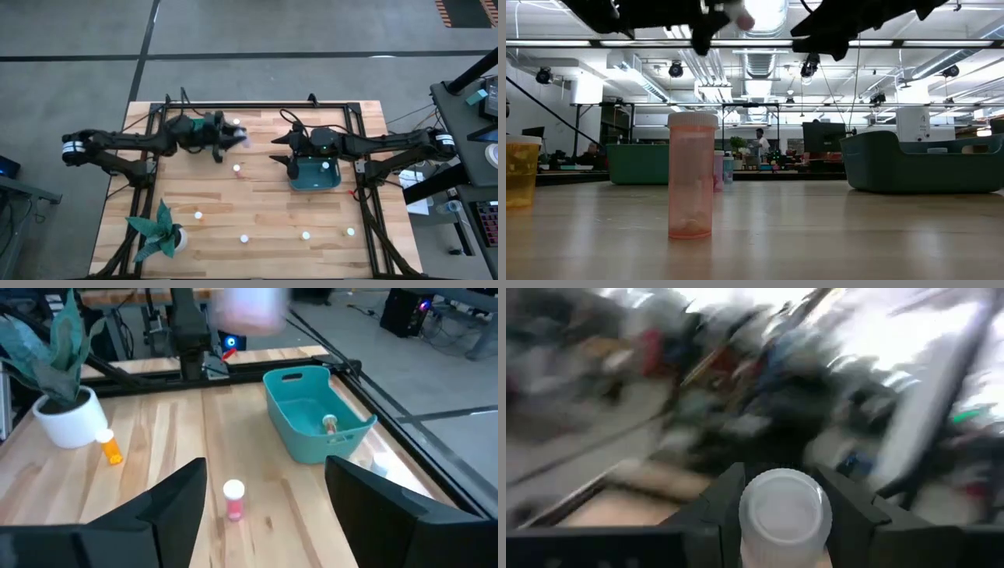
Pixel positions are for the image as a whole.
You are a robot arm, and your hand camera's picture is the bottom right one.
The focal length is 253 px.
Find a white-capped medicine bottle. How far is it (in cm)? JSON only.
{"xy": [784, 514], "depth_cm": 8.1}
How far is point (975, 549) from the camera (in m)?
0.036
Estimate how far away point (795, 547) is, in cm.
7.6
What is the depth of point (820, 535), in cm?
8.0
